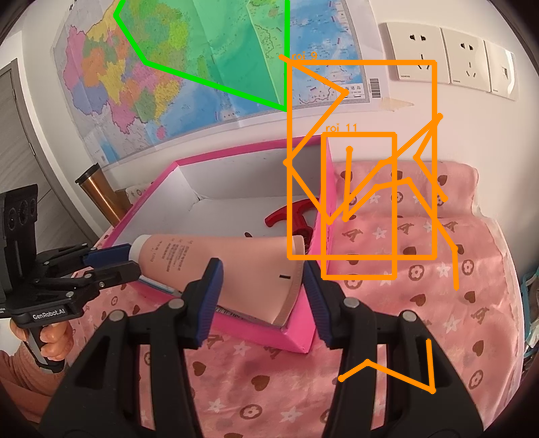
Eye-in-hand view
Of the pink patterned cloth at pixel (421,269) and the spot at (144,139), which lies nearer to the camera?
pink patterned cloth at pixel (421,269)
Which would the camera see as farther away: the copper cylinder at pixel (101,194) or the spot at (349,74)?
copper cylinder at pixel (101,194)
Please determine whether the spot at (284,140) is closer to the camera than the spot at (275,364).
no
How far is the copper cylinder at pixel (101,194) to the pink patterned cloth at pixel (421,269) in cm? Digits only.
68.3
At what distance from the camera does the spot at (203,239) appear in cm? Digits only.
15.2
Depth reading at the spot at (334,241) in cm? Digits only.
26.2
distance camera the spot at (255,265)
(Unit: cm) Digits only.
12.3
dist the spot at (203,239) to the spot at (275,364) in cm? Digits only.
14.3
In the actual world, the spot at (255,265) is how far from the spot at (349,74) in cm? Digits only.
26.1
